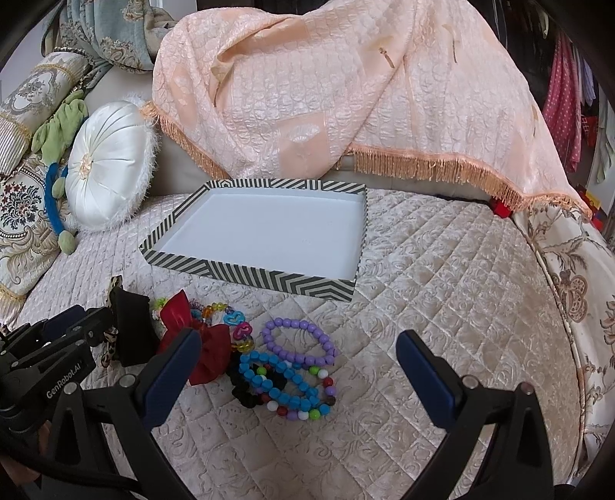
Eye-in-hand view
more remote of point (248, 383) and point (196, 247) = point (196, 247)
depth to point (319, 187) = 41 cm
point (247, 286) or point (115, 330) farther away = point (247, 286)
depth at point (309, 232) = 35 cm
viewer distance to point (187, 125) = 44 cm
